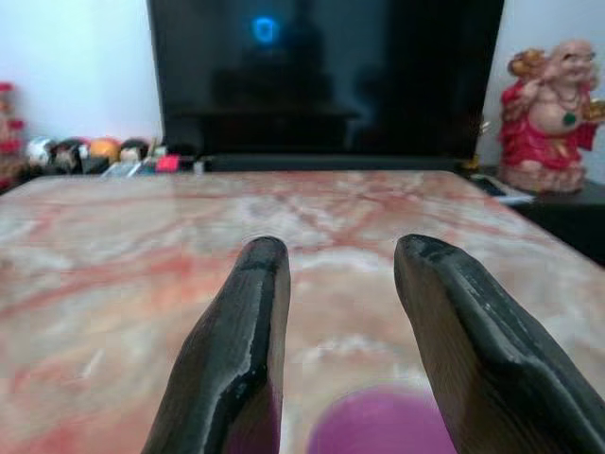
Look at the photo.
(1) What's the depth of the spot at x=533, y=151 in this frame? Round it.
Solution: 47 inches.
(2) What's the depth of the spot at x=500, y=237 in this frame? Round it.
Solution: 20 inches.
(3) What's the depth of the spot at x=556, y=185 in this frame? Round it.
Solution: 47 inches.
(4) What's the depth of the spot at x=43, y=346 in this frame? Round it.
Solution: 12 inches.
